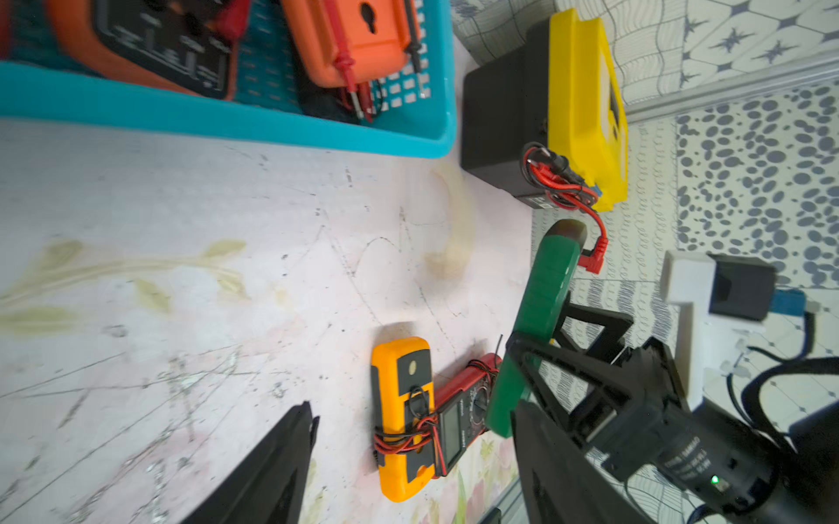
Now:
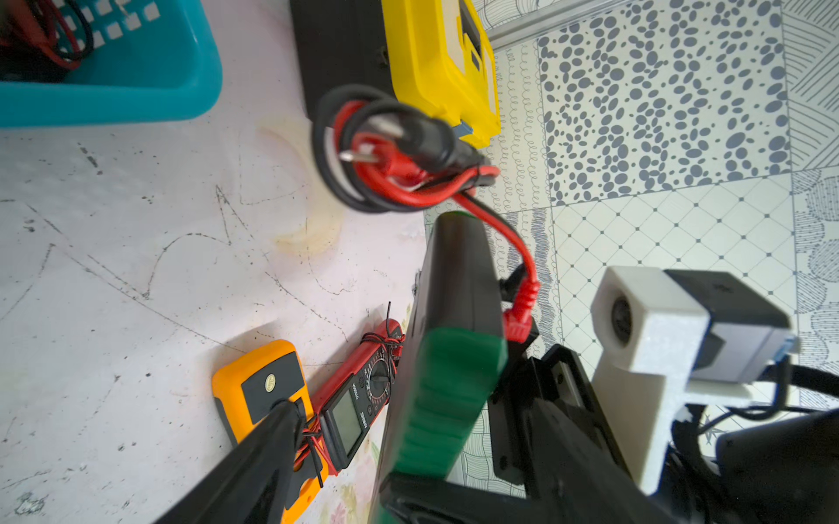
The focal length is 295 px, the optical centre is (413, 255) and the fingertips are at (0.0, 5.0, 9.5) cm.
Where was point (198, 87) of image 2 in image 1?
[446, 141]
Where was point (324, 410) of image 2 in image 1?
[438, 411]
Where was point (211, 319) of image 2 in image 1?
[380, 304]
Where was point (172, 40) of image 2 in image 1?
[432, 111]
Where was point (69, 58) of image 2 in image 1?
[368, 116]
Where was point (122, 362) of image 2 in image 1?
[333, 315]
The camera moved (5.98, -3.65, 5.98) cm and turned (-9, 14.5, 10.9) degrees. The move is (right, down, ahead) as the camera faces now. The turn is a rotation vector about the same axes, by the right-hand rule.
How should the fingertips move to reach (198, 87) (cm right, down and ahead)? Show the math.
Match in image 1: (446, 141)
Lens distortion: small
With the camera's turn undone = (446, 141) rotated by (9, -14.5, -10.9) degrees = (342, 85)
Disparity in x = 342 − 198 = 144 px
Pixels from centre = 342 − 413 = -71 px
Depth = (focal length × move right − pixels from centre × move ahead) ÷ disparity = (295 × 5.98 − (-71) × 5.98) ÷ 144 = (1764.1 − (-424.58)) ÷ 144 = 2188.68 ÷ 144 = 15.2 cm
Right of the camera ≈ -11.2 cm
Down from the camera ≈ -8.2 cm
From the fingertips = (right, down, depth) − fingertips = (-11.2, -8.2, 15.2) − (0.0, 5.0, 9.5) = (-11.2, -13.2, 5.7) cm
Is that point where the fingertips would close? no
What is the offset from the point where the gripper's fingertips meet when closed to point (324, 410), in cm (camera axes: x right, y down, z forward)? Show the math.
Match in image 1: (438, 411)
Lens distortion: small
With the camera's turn undone = (438, 411) rotated by (9, -14.5, -10.9) degrees = (387, 356)
Disparity in x = 387 − 324 = 63 px
Pixels from centre = 387 − 413 = -26 px
Depth = (focal length × move right − pixels from centre × move ahead) ÷ disparity = (295 × 5.98 − (-26) × 5.98) ÷ 63 = (1764.1 − (-155.48)) ÷ 63 = 1919.58 ÷ 63 = 30.5 cm
Right of the camera ≈ -9.3 cm
Down from the camera ≈ 15.1 cm
From the fingertips = (right, down, depth) − fingertips = (-9.3, 15.1, 30.5) − (0.0, 5.0, 9.5) = (-9.3, 10.1, 21.0) cm
Is that point where the fingertips would close? no
